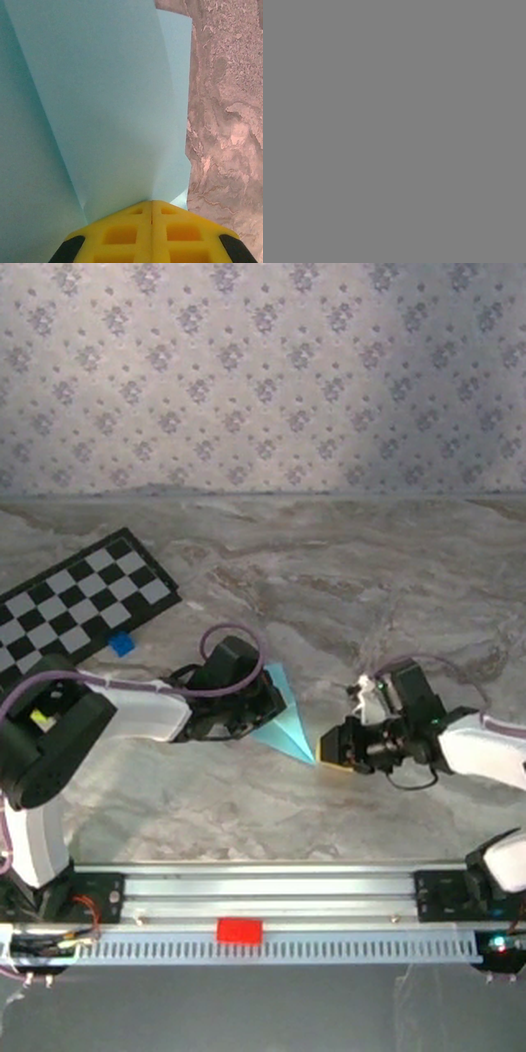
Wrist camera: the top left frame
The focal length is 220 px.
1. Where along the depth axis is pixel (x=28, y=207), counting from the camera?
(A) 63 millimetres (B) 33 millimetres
(A) 63 millimetres
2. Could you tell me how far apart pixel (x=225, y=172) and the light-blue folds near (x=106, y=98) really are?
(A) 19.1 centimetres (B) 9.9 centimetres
(B) 9.9 centimetres
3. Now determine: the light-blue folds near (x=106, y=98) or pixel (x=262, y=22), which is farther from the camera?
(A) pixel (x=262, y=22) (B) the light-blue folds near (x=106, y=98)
(A) pixel (x=262, y=22)
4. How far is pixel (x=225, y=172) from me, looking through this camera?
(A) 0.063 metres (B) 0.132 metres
(B) 0.132 metres
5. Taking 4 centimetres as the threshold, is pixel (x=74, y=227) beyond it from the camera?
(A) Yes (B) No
(A) Yes
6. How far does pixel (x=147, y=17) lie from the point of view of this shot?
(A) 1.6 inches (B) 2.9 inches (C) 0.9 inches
(B) 2.9 inches
